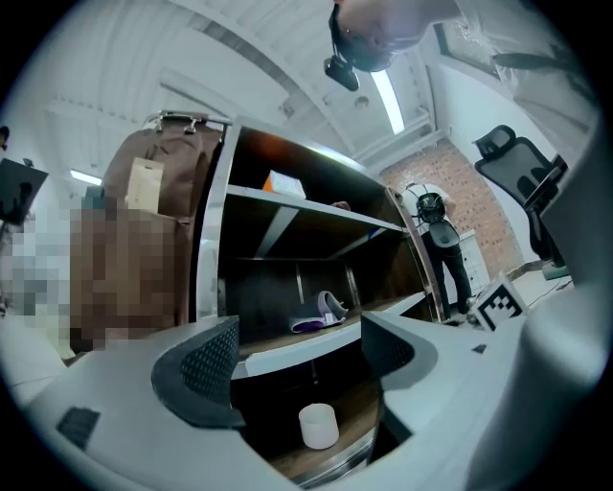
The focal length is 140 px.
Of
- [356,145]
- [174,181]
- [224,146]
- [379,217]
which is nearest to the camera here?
[174,181]

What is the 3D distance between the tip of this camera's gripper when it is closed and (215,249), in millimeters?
152

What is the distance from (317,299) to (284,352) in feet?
0.67

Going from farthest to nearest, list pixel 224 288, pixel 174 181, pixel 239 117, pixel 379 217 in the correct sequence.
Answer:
1. pixel 379 217
2. pixel 224 288
3. pixel 239 117
4. pixel 174 181

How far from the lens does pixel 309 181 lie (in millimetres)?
586

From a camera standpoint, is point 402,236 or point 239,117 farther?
point 402,236

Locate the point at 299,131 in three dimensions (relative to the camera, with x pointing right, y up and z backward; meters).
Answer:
(-0.080, 1.776, -1.968)

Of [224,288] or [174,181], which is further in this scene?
[224,288]

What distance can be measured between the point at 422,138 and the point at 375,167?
3.512ft

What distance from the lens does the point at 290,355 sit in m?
0.18

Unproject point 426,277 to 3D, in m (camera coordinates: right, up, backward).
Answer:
(0.517, -0.146, -0.496)

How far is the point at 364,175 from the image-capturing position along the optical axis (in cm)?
58.8

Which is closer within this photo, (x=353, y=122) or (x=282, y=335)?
(x=282, y=335)

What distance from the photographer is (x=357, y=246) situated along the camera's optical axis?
0.71 meters

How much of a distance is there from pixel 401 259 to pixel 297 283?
517mm

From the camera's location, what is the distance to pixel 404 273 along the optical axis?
0.58 m

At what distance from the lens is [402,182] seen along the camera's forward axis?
213.7cm

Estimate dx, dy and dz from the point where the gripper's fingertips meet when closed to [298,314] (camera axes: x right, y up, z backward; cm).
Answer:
(-2.4, -14.2, -26.4)

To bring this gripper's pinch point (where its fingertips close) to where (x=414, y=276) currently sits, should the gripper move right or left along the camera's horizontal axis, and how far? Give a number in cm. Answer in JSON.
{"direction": "right", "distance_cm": 47.8}

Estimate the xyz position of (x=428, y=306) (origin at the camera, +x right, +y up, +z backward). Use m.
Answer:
(0.542, -0.276, -0.485)

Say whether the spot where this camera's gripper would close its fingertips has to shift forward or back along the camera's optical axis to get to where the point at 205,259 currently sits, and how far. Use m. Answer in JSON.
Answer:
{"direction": "forward", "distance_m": 0.056}

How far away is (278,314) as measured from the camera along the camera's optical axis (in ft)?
1.94

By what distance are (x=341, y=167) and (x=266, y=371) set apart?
0.65 meters

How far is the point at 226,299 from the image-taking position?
516 millimetres

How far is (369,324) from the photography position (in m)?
0.10

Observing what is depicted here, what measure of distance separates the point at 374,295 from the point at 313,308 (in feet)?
1.70

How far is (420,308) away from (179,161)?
0.94m
